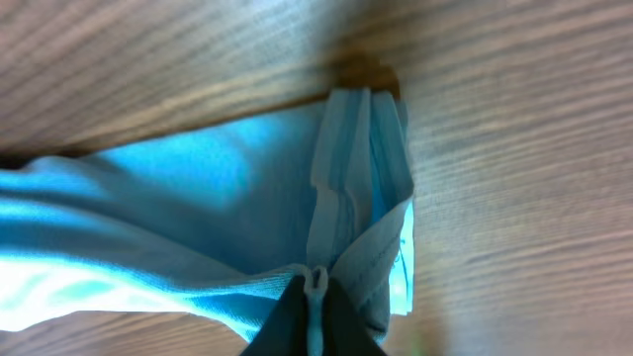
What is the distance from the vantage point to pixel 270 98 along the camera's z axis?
0.167m

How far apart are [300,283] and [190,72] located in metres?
0.127

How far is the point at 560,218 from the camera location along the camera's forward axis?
0.630 ft

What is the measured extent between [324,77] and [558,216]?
16.3 cm

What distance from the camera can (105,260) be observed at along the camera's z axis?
0.202 meters

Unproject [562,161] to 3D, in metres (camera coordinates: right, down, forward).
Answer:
(0.134, -0.008, 0.171)

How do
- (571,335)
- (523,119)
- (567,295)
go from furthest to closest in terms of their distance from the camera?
(571,335), (567,295), (523,119)

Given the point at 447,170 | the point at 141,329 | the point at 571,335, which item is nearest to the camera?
the point at 447,170

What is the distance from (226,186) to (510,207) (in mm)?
170

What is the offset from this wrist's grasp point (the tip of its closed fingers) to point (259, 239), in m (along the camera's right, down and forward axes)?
(-0.033, 0.004, 0.101)

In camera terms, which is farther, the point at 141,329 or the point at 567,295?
the point at 141,329

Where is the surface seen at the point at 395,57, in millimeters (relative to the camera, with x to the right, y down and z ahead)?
(38, -56, 150)

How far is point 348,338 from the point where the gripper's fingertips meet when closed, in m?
0.037

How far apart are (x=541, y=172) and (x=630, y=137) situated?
4.1cm

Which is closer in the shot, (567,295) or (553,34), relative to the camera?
(553,34)

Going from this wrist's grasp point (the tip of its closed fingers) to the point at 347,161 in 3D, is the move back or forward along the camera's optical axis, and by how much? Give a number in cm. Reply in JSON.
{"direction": "forward", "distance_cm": 5.2}

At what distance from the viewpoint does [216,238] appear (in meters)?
0.200

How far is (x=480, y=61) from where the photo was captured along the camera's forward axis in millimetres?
147

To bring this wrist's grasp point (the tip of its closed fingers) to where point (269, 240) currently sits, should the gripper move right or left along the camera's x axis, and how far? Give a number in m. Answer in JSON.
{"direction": "left", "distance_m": 0.027}

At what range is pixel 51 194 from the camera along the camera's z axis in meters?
0.202

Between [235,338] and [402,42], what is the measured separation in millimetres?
295

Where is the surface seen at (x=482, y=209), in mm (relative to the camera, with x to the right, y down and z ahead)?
(102, 20, 194)

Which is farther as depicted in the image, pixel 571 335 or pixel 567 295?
pixel 571 335

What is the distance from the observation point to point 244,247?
0.198 meters

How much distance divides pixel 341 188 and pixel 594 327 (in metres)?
0.257

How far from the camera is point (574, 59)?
5.62 inches

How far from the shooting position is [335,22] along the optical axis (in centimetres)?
14.4
